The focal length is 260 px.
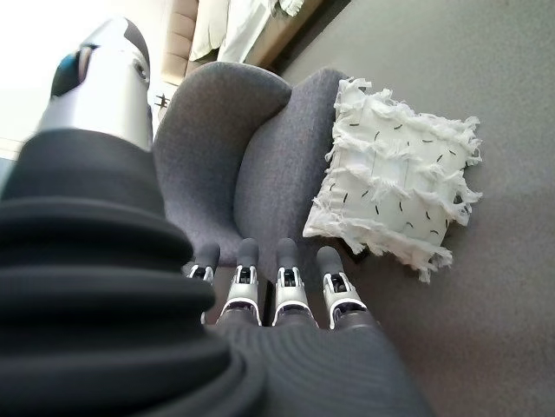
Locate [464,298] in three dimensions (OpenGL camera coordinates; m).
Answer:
(0.522, -0.210, -0.636)

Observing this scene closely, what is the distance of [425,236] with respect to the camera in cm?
63.7

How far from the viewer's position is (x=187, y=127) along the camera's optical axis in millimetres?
1088

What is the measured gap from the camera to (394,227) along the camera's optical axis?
60.2cm

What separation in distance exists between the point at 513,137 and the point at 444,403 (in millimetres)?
670

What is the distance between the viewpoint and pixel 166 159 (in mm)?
1123

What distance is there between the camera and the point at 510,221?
1.888 feet

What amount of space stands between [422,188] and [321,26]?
4.437 ft

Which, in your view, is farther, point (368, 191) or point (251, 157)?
point (251, 157)

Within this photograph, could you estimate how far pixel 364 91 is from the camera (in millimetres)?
615

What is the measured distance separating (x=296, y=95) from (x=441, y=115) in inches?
17.18

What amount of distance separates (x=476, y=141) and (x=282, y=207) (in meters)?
0.521

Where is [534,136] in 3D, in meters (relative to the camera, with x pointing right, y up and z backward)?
(0.625, 0.174, -0.553)

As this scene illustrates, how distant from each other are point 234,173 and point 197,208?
0.248 meters

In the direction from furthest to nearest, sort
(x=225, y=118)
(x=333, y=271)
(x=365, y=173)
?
1. (x=225, y=118)
2. (x=365, y=173)
3. (x=333, y=271)

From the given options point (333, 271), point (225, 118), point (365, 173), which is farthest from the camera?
point (225, 118)

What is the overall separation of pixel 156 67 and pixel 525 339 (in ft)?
8.525

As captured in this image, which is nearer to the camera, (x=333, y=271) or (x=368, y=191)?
(x=333, y=271)

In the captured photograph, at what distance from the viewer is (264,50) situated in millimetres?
1700

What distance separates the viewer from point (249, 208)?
0.945 m

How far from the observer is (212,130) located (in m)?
1.085

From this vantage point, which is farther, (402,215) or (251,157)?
(251,157)

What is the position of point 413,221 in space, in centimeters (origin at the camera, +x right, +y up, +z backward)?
(37.4, -1.7, -60.6)
